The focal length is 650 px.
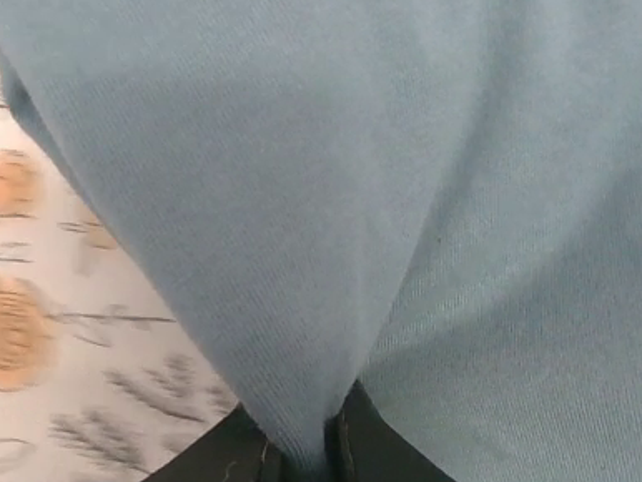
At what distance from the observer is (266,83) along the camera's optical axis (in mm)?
132

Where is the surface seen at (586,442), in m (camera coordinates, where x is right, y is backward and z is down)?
(0.059, -0.142, 0.045)

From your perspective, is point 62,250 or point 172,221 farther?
point 62,250

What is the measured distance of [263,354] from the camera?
0.369 feet

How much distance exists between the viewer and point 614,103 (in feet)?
0.487

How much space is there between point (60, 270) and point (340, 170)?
7.8 cm

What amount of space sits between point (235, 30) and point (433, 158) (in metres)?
0.049

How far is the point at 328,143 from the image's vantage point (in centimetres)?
13.4

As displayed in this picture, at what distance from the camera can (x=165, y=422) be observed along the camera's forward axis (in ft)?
0.523

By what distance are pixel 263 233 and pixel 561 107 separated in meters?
0.075

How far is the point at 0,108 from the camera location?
0.166 meters

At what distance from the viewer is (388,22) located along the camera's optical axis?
0.145 m

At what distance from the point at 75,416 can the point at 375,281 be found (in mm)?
86

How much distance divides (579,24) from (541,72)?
14mm

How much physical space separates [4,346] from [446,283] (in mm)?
112

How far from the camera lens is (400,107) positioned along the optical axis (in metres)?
0.143

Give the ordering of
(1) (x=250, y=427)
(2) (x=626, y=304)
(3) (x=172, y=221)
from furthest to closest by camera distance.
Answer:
(2) (x=626, y=304)
(3) (x=172, y=221)
(1) (x=250, y=427)

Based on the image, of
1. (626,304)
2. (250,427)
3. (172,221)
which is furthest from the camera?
(626,304)

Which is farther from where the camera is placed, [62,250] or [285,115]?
[62,250]

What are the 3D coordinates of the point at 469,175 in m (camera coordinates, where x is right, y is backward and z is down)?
(0.033, -0.146, -0.014)

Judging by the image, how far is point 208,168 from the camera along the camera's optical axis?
0.409ft

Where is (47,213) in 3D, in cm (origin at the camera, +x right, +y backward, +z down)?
(-6.9, -16.4, -0.7)
